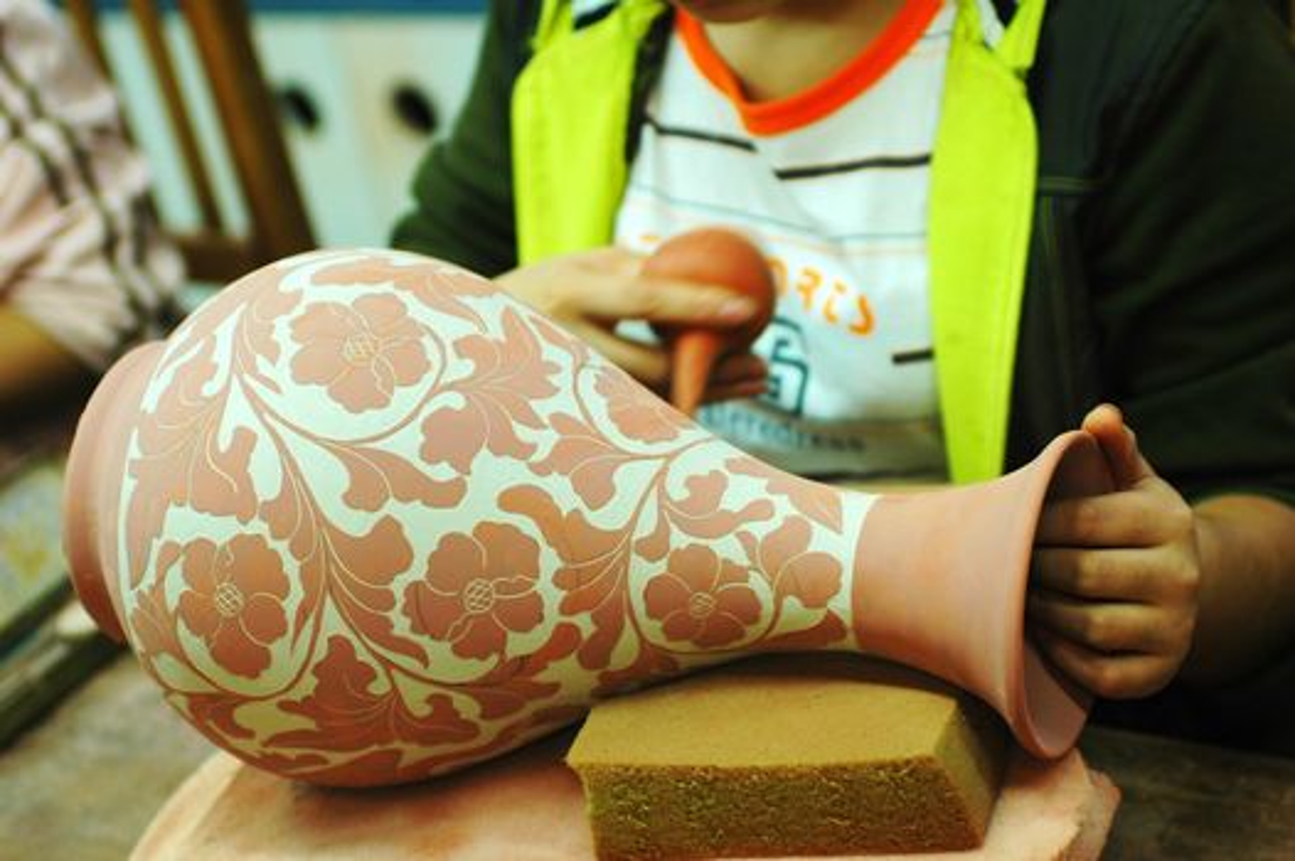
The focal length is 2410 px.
(1) How far back from the lens is the terracotta vase in centimeters? Leave out the unit.
Solution: 74.1
(2) Give the depth of the surface at (924, 574) relative to the camera. I need it in centimeters. Leave out the unit.
Solution: 74.1
(3) What's the depth of the surface at (663, 170) in this frame in centimeters? Leave out the unit.
Solution: 104.3
